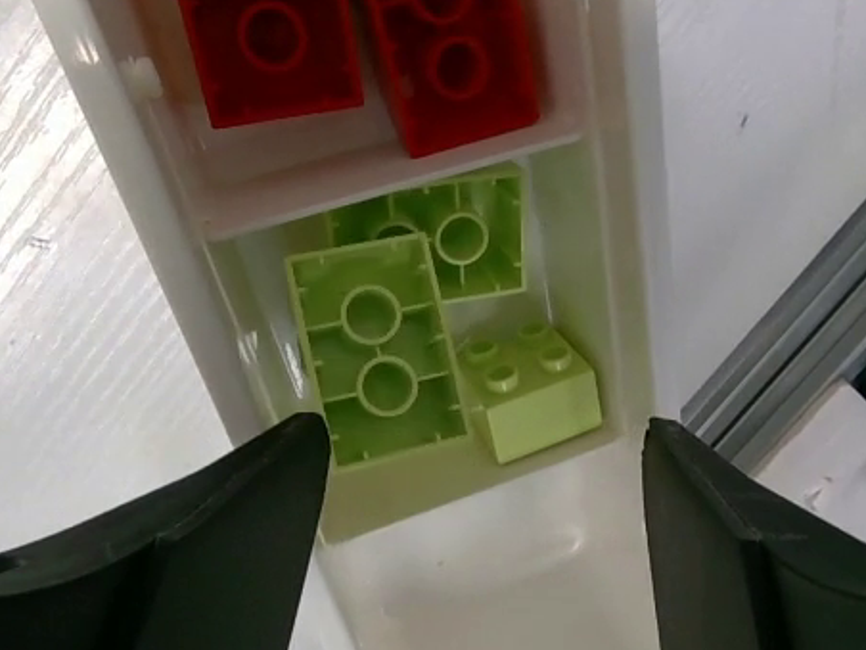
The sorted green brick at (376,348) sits 0.172 m from the camera.
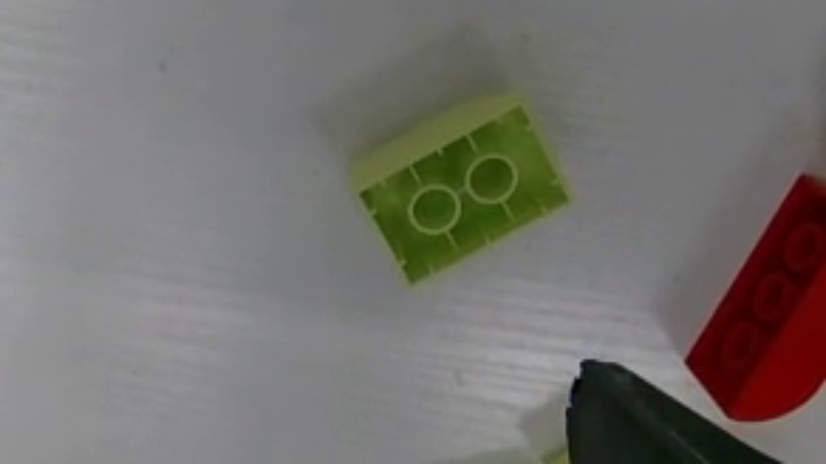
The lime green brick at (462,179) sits 0.277 m from the camera.
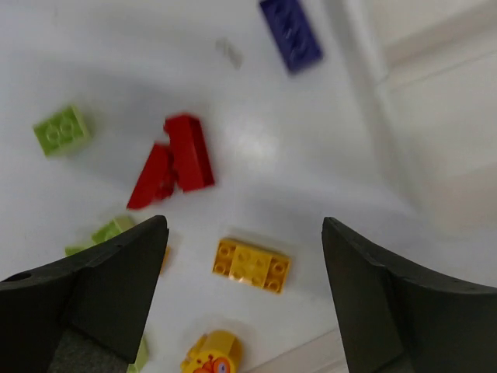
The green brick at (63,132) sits 0.274 m from the camera.
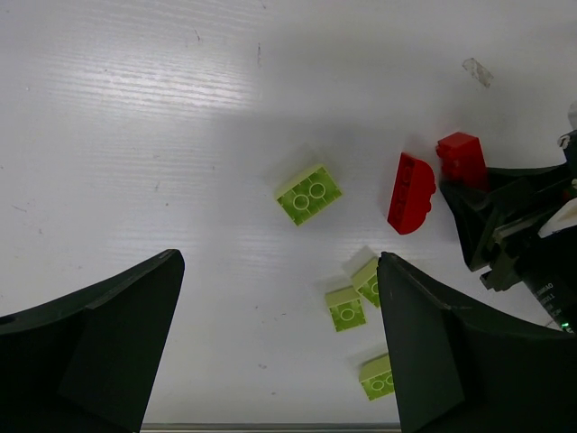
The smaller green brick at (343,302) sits 0.322 m from the camera.
